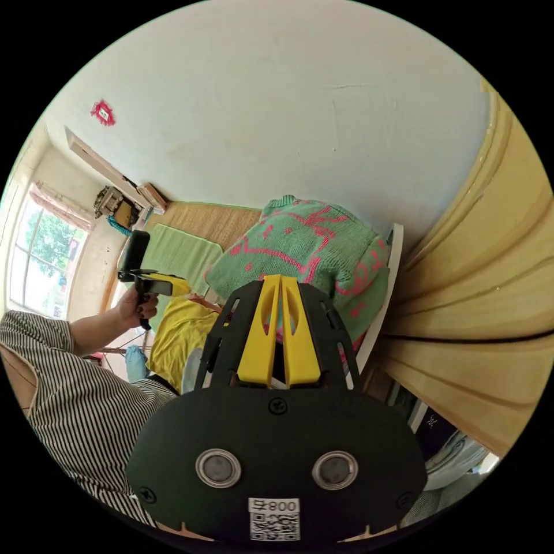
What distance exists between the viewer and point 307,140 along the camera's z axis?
35.9 cm

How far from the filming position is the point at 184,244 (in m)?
0.97

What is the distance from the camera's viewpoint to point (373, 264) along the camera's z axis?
9.72 inches

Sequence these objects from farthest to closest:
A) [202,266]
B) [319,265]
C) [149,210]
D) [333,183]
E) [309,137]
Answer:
[149,210]
[202,266]
[333,183]
[309,137]
[319,265]

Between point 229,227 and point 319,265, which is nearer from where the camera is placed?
point 319,265

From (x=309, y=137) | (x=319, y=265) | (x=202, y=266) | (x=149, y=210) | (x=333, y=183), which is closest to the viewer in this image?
(x=319, y=265)

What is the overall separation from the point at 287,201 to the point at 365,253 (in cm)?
20.9

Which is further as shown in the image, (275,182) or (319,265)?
(275,182)

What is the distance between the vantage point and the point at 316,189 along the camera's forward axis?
0.55 m

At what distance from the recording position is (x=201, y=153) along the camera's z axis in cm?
53.4

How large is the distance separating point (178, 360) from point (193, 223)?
2.982 feet

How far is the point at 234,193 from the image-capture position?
31.10 inches

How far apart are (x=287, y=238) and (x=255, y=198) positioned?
62.6 centimetres

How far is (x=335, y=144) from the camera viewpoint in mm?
337

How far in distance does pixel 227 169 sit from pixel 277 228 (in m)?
0.56

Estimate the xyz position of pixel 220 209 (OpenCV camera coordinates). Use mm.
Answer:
(-389, -474, 952)

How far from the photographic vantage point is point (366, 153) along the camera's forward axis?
319mm

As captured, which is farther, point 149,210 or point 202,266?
point 149,210

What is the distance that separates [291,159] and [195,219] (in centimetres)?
84.0

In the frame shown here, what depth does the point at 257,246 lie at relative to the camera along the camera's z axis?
11.46 inches

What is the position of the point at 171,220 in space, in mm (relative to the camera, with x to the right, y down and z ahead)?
(-892, -512, 1110)

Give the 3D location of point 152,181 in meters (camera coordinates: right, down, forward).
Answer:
(-1.030, -0.815, 0.913)

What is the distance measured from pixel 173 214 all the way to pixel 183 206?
11.8cm
